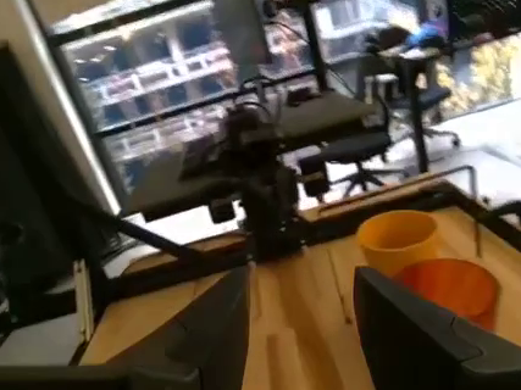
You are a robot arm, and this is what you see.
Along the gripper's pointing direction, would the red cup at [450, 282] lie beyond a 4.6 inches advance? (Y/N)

Y.

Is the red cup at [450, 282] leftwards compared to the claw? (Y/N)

N.

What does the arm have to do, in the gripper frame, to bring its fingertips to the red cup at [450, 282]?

Right 6.3 inches, then down 5.3 inches, then forward 9.1 inches.

